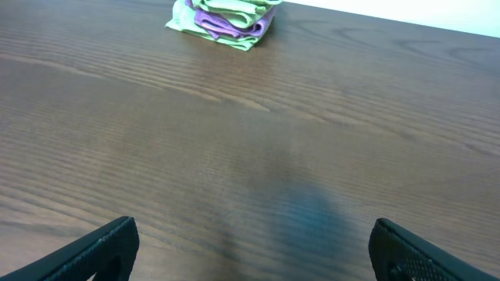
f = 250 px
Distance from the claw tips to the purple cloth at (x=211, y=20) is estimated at 35.1 centimetres.
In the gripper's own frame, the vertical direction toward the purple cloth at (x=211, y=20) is up.
